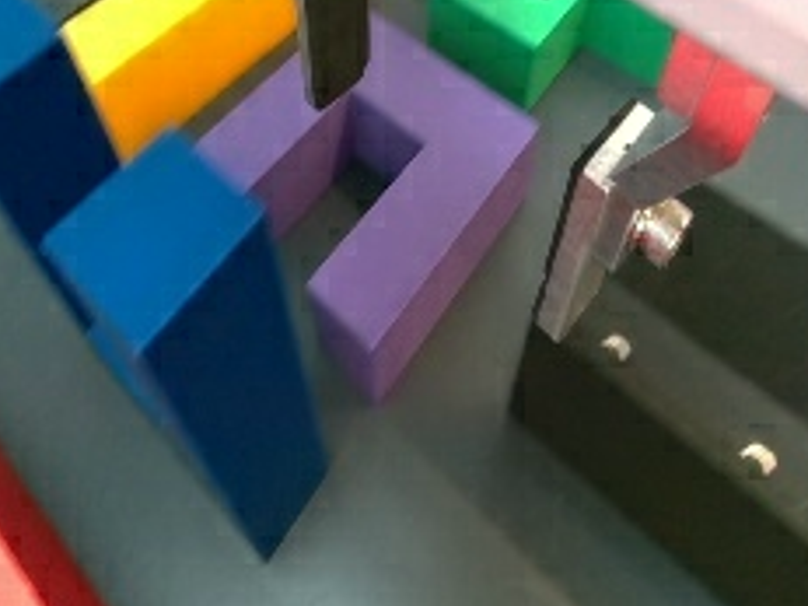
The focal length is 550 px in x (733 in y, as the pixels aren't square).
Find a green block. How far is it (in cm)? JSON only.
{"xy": [512, 36], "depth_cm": 24.3}
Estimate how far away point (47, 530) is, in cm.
16.8
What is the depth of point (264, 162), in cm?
20.7
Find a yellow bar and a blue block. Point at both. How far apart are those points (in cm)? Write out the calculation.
Yellow bar: at (176, 33), depth: about 23.9 cm
Blue block: at (176, 274), depth: about 9.8 cm
Difference in the image plane: about 10.1 cm
Depth difference = 23.9 - 9.8 = 14.1 cm
Straight-line distance = sqrt(difference in the image plane^2 + depth difference^2) = sqrt(10.1^2 + 14.1^2) = 17.3 cm
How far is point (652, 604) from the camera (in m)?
0.167
